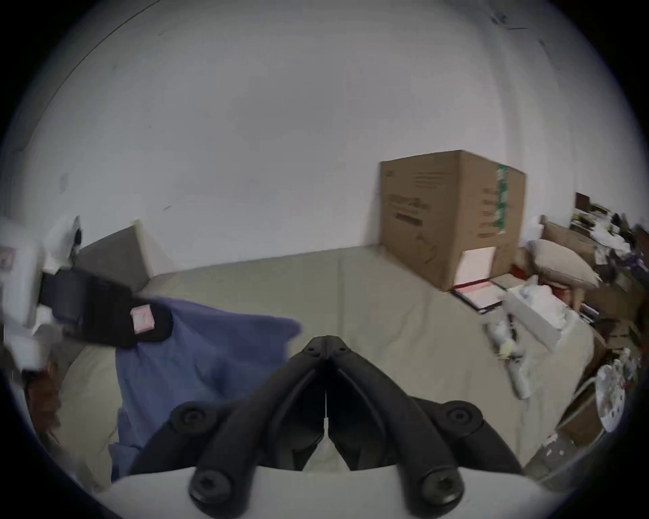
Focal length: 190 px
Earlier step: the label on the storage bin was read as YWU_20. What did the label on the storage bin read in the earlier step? The label on the storage bin read YWU_20.
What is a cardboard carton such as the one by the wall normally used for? It is normally used for packing, storing or transporting goods.
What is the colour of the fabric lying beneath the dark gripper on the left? Blue, with a slight purple tint.
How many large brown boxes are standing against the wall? There is one large brown box against the wall.
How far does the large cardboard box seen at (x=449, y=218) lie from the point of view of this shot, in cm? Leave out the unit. 55.4
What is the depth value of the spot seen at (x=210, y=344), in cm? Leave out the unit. 44.0
